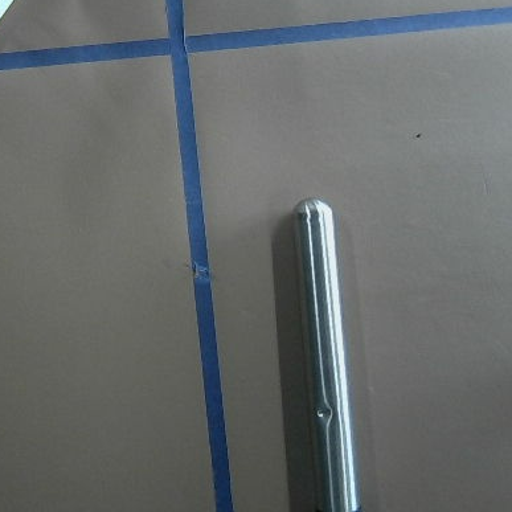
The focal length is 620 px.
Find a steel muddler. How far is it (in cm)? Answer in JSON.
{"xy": [326, 365], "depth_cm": 34.3}
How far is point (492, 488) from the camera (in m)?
0.362
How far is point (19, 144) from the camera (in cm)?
35.6
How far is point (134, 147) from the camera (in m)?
0.358
